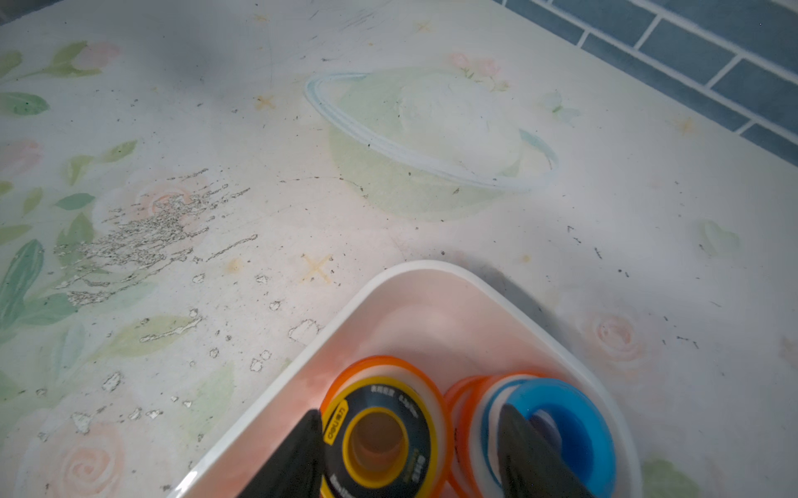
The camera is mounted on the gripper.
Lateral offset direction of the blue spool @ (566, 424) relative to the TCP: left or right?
right
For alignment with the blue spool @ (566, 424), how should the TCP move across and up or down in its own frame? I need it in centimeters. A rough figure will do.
right by 8 and down by 4
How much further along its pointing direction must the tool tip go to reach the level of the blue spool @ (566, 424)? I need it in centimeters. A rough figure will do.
3
